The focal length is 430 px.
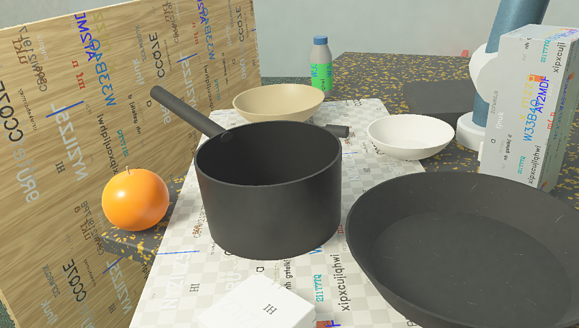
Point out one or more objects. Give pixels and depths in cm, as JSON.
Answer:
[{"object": "box", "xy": [532, 104], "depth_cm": 47.4}, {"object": "bottle", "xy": [321, 65], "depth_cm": 88.7}, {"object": "bowl", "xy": [278, 102], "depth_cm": 86.2}, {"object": "pot", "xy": [265, 161], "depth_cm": 59.0}]

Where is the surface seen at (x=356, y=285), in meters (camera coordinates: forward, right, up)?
(0.424, 0.067, -0.120)

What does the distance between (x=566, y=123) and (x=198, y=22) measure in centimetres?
88.3

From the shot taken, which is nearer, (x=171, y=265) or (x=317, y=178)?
(x=317, y=178)

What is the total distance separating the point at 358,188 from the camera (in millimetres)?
583

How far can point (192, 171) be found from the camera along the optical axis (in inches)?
25.91

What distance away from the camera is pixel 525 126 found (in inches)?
19.23

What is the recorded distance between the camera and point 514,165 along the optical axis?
0.515 meters

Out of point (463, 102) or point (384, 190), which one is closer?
point (384, 190)

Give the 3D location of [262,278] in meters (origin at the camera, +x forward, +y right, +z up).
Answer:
(0.403, -0.025, -0.108)

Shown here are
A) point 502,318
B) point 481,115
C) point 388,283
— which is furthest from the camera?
point 481,115

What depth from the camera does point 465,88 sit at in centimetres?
81.6

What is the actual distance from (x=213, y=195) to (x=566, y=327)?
32.7cm

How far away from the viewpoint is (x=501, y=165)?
528 millimetres

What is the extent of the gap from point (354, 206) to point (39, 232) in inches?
24.63

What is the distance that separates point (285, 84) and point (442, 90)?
0.996 ft

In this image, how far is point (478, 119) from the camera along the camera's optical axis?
65.5cm

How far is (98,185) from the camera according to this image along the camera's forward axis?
89.4 cm
